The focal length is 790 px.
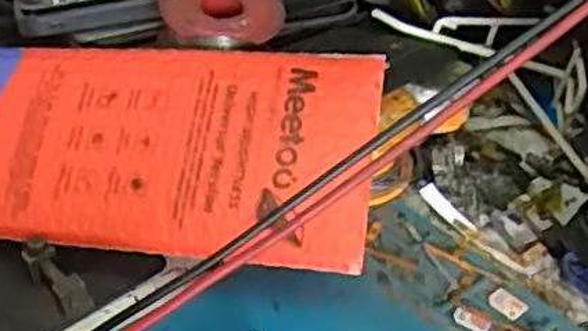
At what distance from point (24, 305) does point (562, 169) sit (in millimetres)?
226

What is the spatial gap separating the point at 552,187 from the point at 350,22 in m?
0.125

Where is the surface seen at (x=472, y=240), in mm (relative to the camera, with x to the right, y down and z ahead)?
(68, 30, 314)

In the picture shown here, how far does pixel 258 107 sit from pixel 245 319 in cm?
8.1

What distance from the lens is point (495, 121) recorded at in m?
0.375

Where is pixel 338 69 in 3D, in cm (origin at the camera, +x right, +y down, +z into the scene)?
(1.6, -3.5, 30.9)

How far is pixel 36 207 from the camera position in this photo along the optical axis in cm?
29.3

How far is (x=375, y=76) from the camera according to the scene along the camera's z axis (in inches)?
12.08

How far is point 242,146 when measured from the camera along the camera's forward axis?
295 millimetres

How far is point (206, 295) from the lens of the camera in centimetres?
27.8

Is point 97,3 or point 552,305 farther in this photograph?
point 97,3

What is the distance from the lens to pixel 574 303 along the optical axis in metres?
0.293

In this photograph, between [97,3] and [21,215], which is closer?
[21,215]

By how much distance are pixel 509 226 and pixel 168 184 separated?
0.448ft

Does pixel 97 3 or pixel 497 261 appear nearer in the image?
pixel 497 261

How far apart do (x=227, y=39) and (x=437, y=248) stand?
0.121 meters

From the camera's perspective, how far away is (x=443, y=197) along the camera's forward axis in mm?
328

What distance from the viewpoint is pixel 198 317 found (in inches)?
10.78

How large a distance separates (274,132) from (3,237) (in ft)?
0.366

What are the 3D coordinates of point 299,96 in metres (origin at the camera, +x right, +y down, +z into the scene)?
(0.001, -0.025, 0.304)

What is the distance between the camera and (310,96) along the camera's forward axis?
30.3cm
